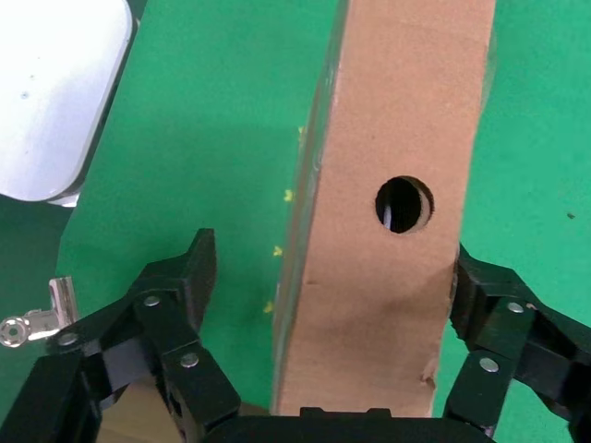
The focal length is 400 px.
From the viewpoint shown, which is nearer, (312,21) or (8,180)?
(312,21)

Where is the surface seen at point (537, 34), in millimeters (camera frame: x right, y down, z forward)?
(237, -183, 389)

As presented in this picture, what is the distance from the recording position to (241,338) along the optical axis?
356mm

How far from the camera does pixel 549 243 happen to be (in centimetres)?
37.4

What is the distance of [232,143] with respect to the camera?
36.6 cm

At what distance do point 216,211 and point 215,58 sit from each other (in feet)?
0.464

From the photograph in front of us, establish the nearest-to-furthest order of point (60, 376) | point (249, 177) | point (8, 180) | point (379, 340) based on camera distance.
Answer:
point (60, 376), point (379, 340), point (249, 177), point (8, 180)

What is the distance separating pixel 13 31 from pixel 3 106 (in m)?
0.161

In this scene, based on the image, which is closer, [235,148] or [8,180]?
[235,148]

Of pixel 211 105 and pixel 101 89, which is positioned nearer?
pixel 211 105

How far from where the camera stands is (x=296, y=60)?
0.368 metres

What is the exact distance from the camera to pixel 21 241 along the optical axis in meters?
1.208

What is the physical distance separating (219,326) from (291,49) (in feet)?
0.848

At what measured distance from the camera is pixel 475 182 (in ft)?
1.251

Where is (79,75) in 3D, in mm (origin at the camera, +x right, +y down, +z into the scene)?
(-451, -306, 846)

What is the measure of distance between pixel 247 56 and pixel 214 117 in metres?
0.064

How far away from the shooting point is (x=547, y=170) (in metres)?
0.379

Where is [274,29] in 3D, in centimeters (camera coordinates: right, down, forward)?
(-1.9, -17.6, 37.1)

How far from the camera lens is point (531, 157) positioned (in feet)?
1.247

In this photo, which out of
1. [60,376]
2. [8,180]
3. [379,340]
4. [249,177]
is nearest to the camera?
[60,376]

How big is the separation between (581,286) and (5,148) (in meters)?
1.014

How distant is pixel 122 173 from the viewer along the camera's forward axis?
0.368 m

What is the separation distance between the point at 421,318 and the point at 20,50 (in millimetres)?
1032
